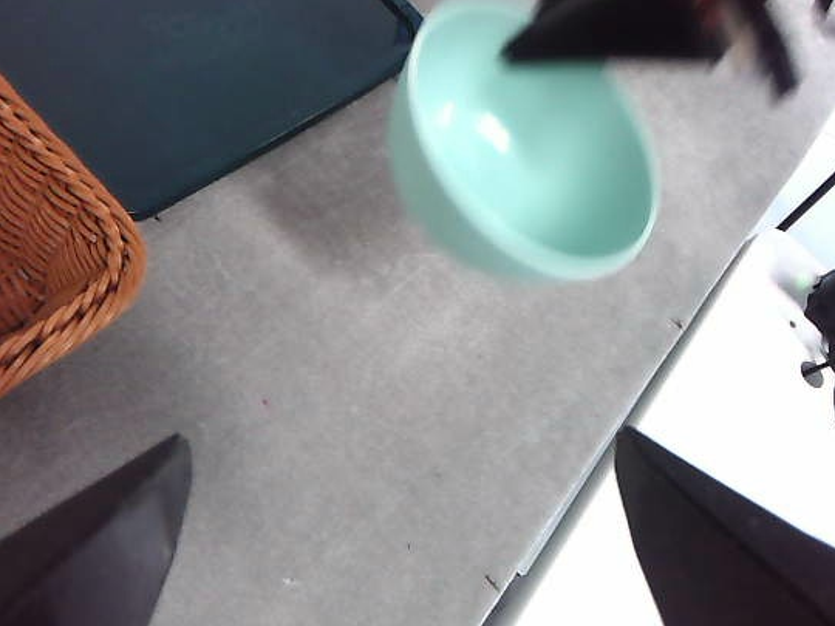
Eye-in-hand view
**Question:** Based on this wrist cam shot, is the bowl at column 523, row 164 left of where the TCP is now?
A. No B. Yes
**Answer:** A. No

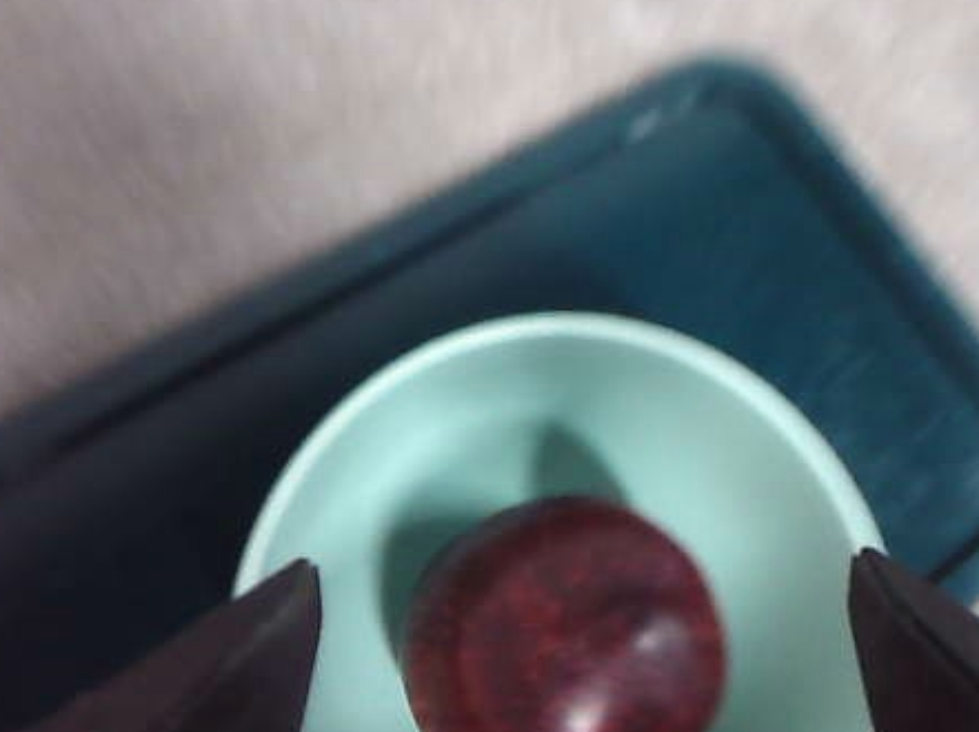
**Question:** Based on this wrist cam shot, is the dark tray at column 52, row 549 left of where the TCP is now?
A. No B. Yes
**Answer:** B. Yes

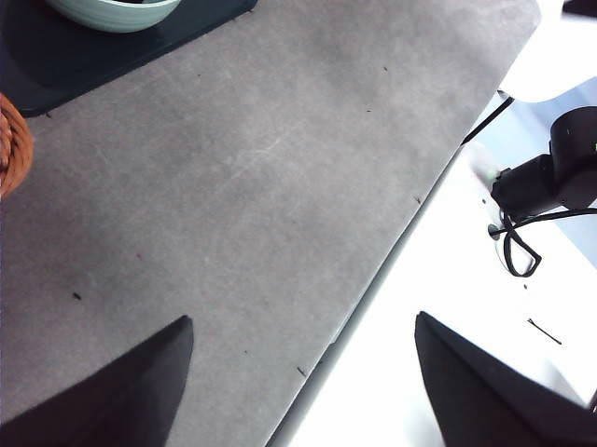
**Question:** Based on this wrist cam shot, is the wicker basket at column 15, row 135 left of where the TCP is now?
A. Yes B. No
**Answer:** A. Yes

